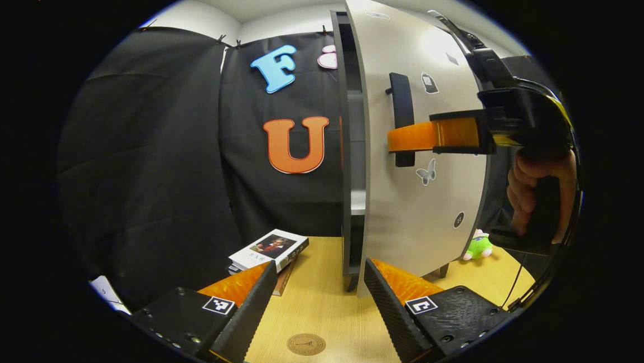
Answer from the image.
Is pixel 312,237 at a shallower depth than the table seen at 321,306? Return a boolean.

false

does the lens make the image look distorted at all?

yes, strong fisheye distortion with black edges

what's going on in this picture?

a fisheye view from a gripper shows a pale cabinet door with stickers and a dark handle, standing on a wooden table with books nearby and colorful letters on a black curtain behind.

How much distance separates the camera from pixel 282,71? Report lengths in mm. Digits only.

739

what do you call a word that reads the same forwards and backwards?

a palindrome

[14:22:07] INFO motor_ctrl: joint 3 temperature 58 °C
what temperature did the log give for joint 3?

58 °C

